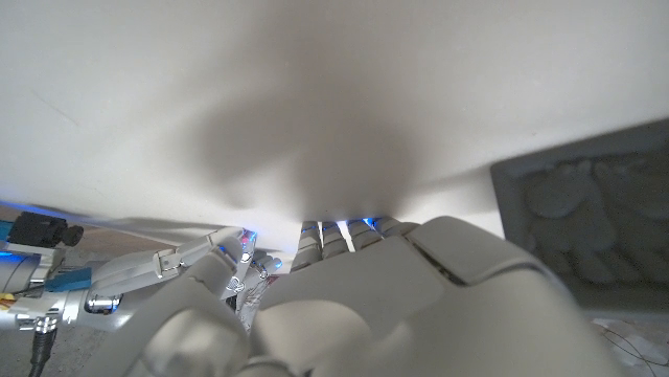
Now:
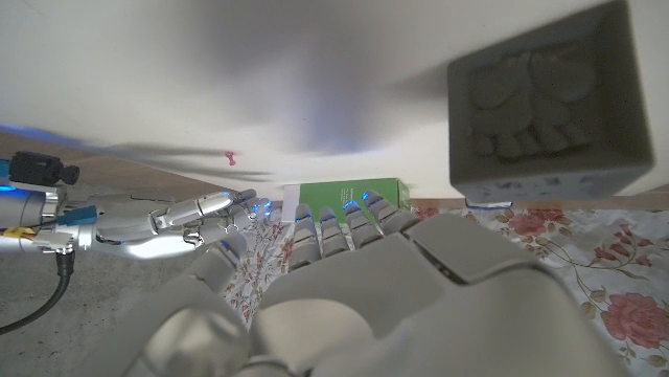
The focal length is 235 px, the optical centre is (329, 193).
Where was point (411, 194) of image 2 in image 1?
hidden
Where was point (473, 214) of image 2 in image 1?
hidden
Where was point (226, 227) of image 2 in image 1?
hidden
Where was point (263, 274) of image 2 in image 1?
hidden
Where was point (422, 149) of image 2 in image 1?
hidden
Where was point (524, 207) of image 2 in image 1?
hidden
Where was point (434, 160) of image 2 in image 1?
hidden
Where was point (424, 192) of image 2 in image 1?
hidden
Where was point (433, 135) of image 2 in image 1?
hidden
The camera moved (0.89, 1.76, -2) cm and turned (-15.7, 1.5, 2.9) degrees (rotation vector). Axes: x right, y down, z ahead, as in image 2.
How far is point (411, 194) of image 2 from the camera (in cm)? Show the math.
In image 1: hidden, so can't triangulate
Depth by eye ≈ 40.1 cm
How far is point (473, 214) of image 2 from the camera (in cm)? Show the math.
In image 1: hidden, so can't triangulate
Depth by eye ≈ 56.4 cm
